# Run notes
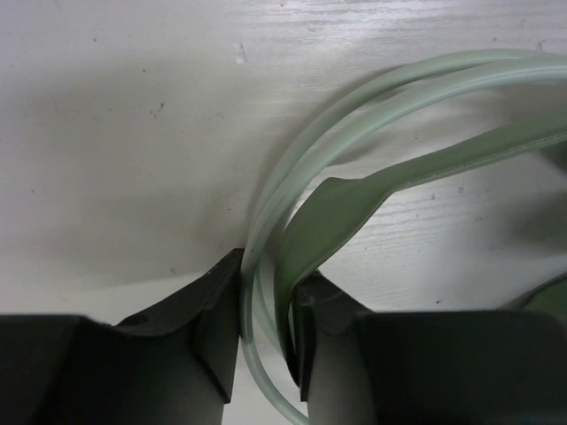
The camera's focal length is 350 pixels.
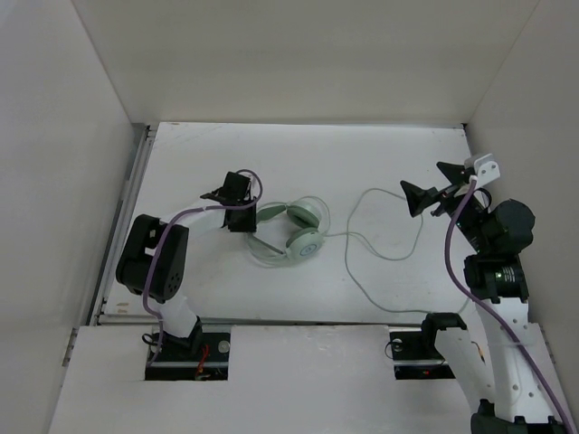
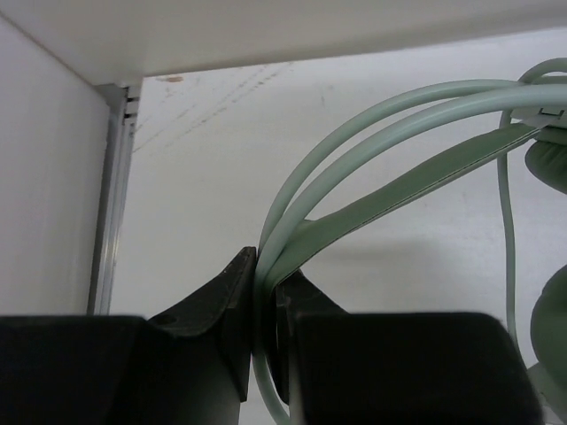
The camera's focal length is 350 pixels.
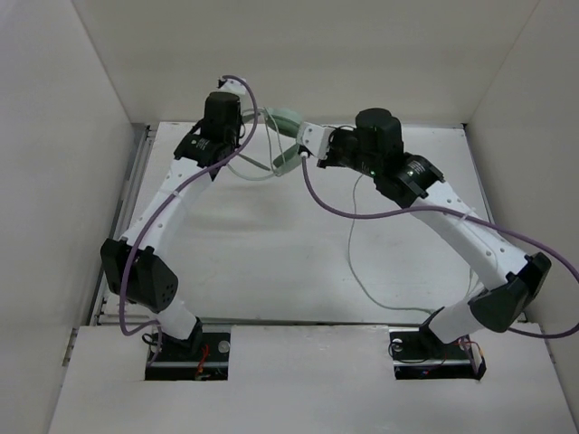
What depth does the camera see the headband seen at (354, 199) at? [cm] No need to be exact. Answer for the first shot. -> Around 11 cm
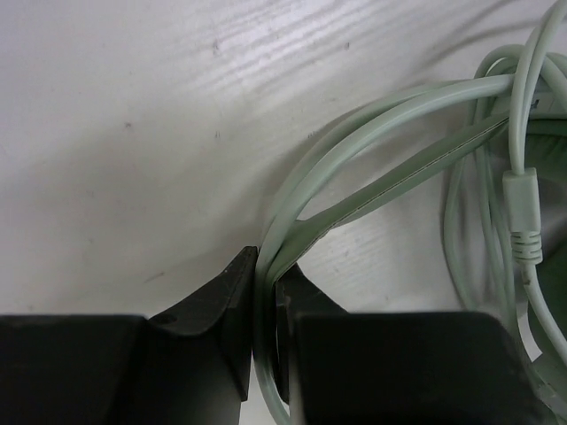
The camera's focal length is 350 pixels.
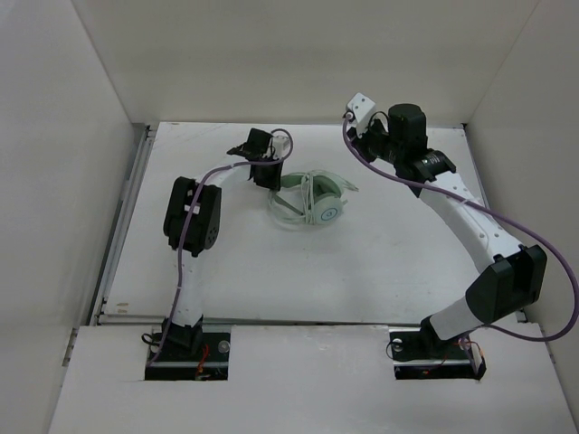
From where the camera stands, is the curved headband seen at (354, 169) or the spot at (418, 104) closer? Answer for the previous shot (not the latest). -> The spot at (418, 104)
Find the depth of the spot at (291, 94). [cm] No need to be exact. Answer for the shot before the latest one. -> Around 14 cm
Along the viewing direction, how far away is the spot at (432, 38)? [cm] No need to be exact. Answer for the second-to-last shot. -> Around 15 cm
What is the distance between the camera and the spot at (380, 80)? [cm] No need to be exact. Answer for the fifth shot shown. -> Around 15 cm
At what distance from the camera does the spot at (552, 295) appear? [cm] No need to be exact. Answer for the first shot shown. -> Around 18 cm
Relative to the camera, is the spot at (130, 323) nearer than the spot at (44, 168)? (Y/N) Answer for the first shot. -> Y
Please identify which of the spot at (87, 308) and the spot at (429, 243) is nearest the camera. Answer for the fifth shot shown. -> The spot at (87, 308)
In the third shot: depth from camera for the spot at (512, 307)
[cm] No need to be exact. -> Around 37 cm
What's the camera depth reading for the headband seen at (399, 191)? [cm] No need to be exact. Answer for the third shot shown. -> Around 11 cm
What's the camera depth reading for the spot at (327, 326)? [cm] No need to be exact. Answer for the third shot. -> Around 4 cm
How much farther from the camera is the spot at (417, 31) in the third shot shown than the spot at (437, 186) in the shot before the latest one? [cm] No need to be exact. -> 28 cm
